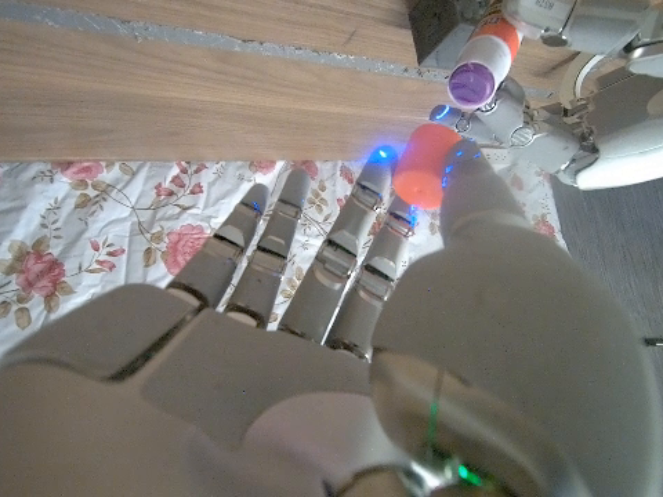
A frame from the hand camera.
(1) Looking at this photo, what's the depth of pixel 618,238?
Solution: around 1.573 m
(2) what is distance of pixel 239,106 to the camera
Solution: around 0.417 m
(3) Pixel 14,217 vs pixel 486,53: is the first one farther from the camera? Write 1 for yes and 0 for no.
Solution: 1
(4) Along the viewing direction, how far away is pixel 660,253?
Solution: around 1.437 m
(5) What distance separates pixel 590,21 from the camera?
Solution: around 0.165 m
